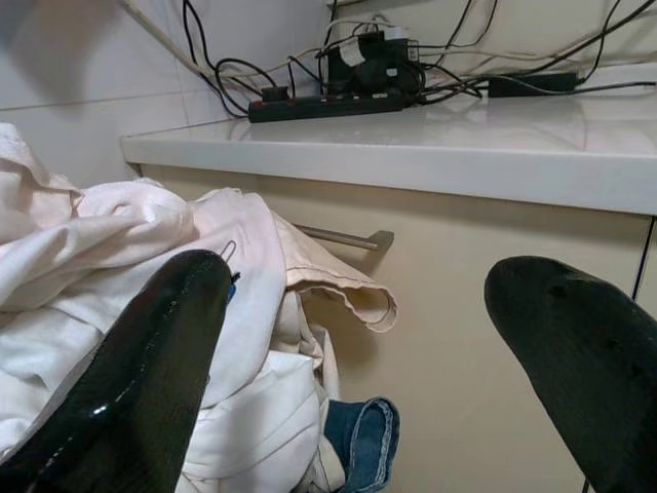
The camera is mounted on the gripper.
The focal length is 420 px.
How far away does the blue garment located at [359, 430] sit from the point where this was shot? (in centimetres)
22.4 cm
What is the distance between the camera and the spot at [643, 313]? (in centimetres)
6.8 cm
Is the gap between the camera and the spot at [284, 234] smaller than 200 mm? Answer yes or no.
no
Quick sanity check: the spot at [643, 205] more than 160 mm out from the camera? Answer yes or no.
yes
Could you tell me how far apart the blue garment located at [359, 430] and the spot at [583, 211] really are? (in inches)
7.4 in
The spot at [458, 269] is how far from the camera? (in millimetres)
324 mm
